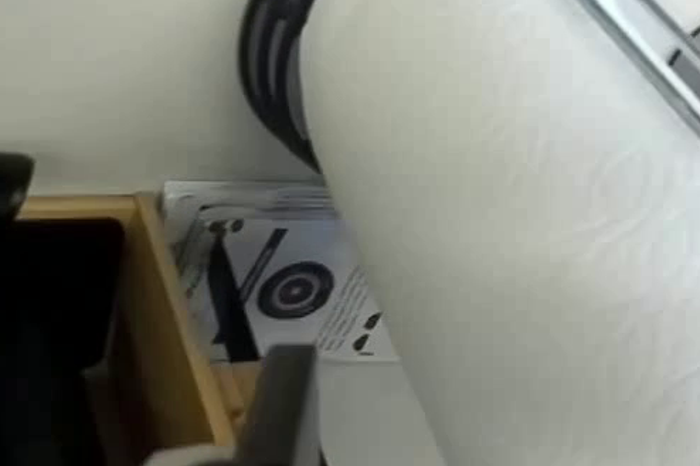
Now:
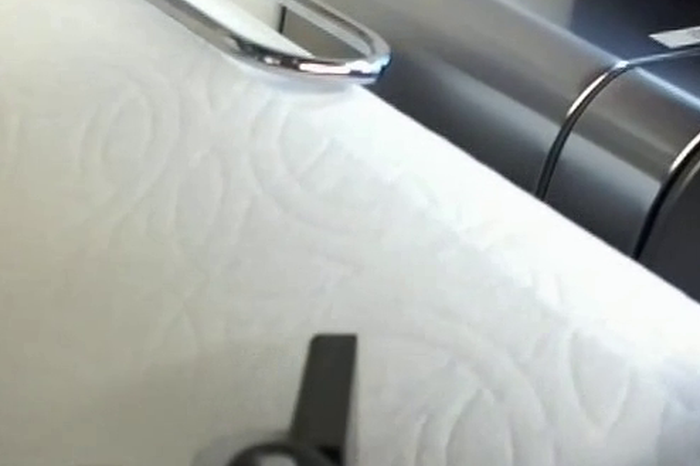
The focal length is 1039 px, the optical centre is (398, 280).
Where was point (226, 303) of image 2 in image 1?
[677, 325]
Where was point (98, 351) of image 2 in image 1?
[572, 325]
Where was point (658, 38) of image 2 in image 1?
out of view
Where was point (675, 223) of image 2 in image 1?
out of view
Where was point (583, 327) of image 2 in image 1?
out of view
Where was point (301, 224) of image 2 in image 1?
out of view
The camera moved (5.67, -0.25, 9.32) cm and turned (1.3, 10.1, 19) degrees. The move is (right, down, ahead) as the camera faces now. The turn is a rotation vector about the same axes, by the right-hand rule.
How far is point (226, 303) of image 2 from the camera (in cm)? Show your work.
Match in image 1: (677, 325)
Lens distortion: small
With the camera's turn undone = (677, 325) rotated by (-1.3, -10.1, -19) degrees = (494, 286)
Disparity in x = 494 - 226 = 268 px
Pixels from centre = 494 - 398 = 96 px
Depth = (focal length · move right - pixels from centre · move ahead) / disparity = (1039 · 5.67 - 96 · 9.32) / 268 = (5891.13 - 894.72) / 268 = 4996.41 / 268 = 18.6 cm
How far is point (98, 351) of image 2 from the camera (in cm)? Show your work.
Match in image 1: (572, 325)
Lens distortion: small
With the camera's turn undone = (572, 325) rotated by (-1.3, -10.1, -19) degrees = (400, 319)
Disparity in x = 400 - 98 = 302 px
Pixels from centre = 400 - 398 = 2 px
Depth = (focal length · move right - pixels from centre · move ahead) / disparity = (1039 · 5.67 - 2 · 9.32) / 302 = (5891.13 - 18.64) / 302 = 5872.49 / 302 = 19.4 cm
